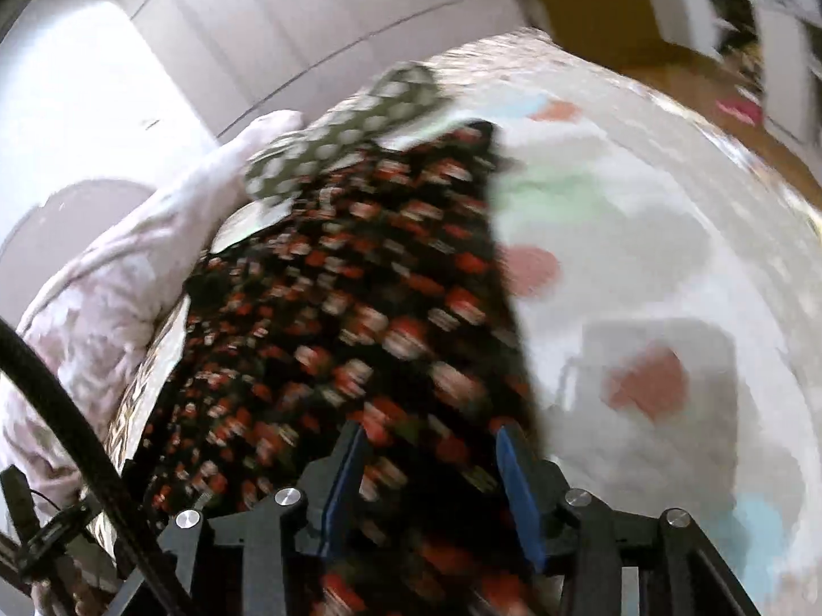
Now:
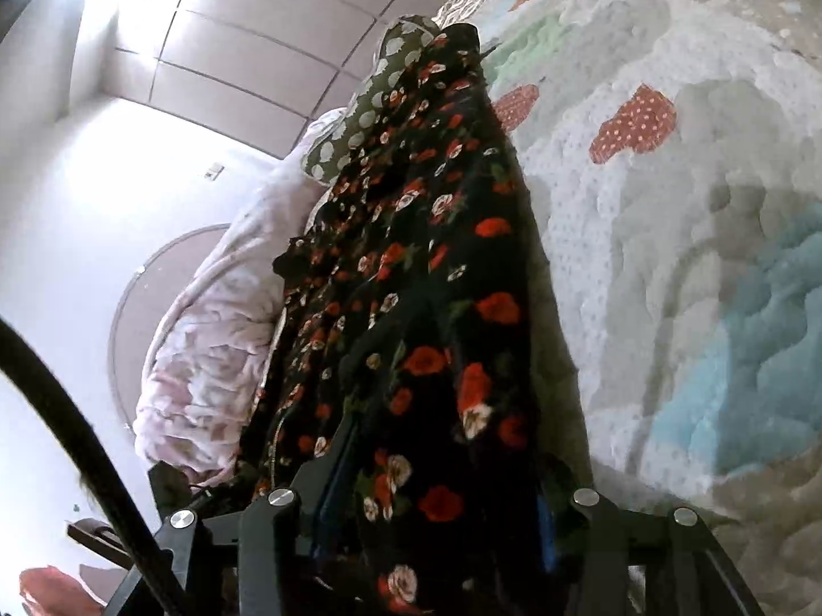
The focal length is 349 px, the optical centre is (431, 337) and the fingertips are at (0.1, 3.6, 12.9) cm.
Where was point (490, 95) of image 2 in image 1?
[498, 232]
